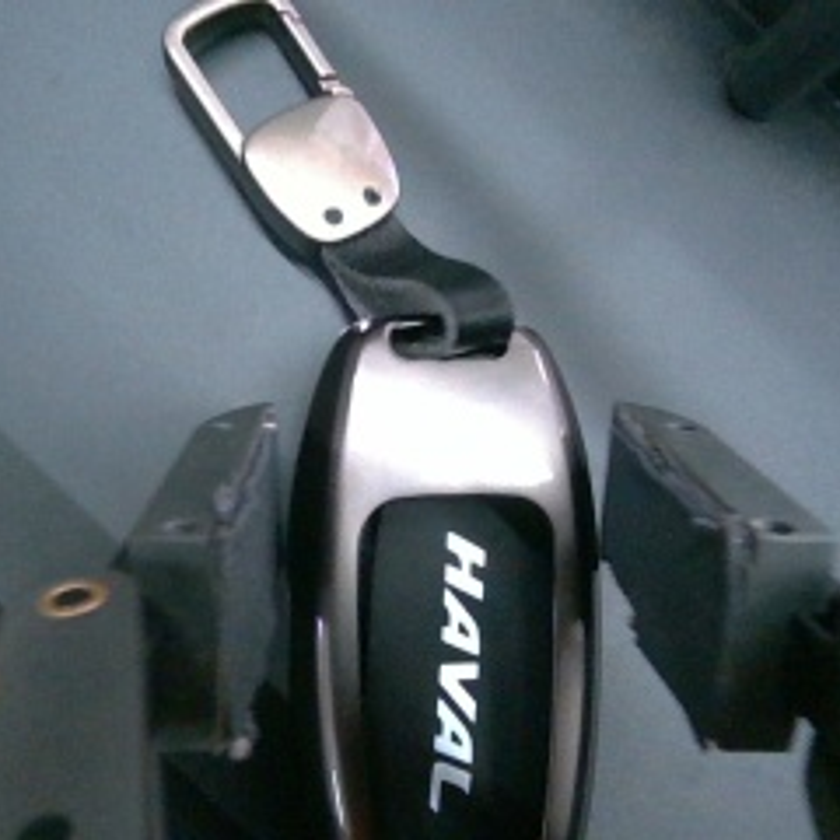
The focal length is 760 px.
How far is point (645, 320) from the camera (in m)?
0.124
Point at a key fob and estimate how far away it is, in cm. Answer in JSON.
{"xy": [442, 512], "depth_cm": 8.5}
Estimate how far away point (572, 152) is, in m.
0.125
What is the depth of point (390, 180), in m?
0.116
